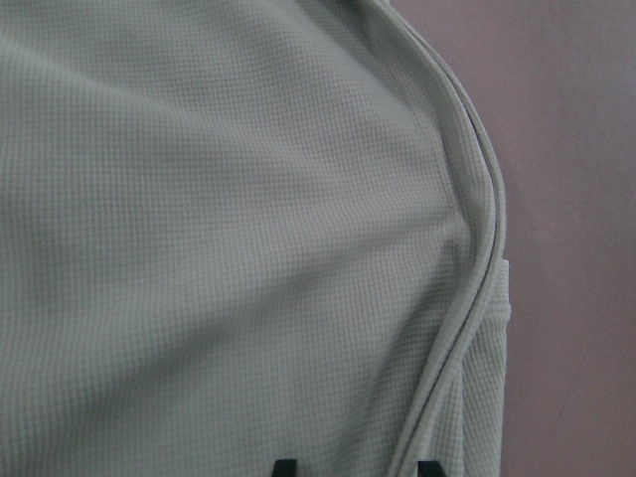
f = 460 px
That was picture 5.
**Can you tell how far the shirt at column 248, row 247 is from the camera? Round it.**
7 inches

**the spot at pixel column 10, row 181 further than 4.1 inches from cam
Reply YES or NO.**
YES

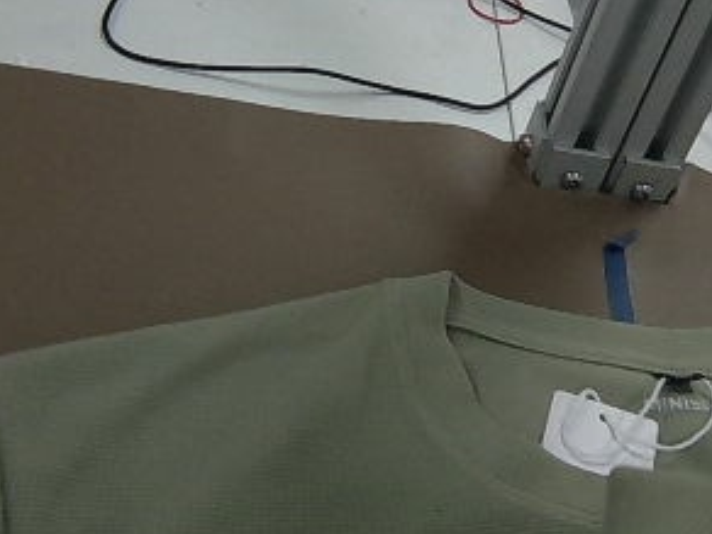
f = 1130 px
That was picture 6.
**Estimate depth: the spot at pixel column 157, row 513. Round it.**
15 inches

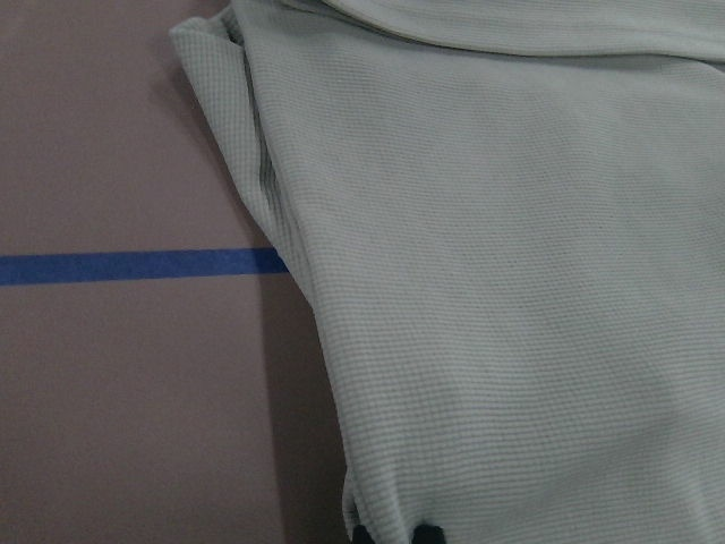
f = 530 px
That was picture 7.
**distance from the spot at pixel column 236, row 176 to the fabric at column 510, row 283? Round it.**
4 inches

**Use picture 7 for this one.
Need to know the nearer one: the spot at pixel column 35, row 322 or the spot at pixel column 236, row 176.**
The spot at pixel column 35, row 322

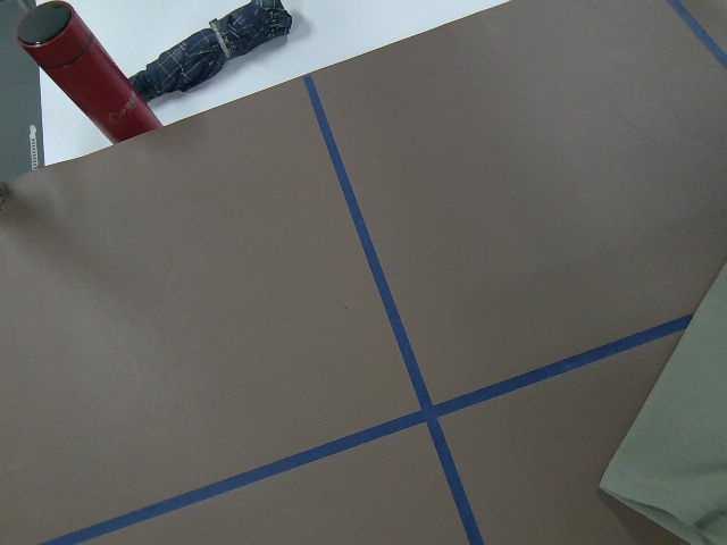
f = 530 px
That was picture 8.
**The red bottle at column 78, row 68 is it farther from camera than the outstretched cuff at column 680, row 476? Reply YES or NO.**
YES

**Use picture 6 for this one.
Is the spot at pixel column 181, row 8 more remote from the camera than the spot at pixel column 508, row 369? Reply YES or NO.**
YES

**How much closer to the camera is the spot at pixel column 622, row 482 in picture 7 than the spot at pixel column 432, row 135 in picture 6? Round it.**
14 inches

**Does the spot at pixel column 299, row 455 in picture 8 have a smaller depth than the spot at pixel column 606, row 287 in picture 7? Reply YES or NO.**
NO

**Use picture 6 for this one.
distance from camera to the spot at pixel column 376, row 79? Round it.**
29 inches

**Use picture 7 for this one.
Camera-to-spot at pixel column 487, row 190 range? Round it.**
8 inches

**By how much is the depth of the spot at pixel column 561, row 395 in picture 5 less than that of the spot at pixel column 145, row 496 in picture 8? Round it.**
10 inches

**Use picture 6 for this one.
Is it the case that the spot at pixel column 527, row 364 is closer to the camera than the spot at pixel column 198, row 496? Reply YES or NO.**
NO

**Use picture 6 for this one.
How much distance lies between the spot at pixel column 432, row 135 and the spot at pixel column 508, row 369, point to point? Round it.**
6 inches

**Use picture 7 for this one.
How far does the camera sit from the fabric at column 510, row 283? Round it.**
8 inches

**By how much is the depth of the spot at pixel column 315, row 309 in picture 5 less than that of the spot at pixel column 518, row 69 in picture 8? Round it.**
15 inches

